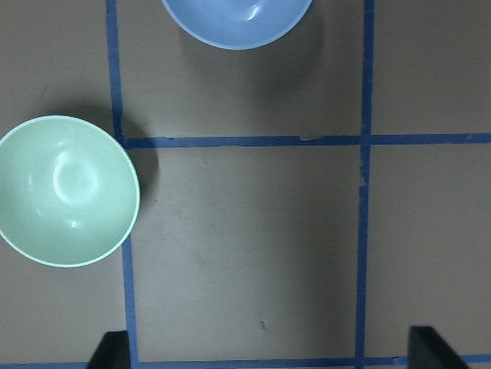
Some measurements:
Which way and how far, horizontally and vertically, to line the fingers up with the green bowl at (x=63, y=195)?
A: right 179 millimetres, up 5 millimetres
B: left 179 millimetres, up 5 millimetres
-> B
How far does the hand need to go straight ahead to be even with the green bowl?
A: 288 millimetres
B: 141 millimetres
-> A
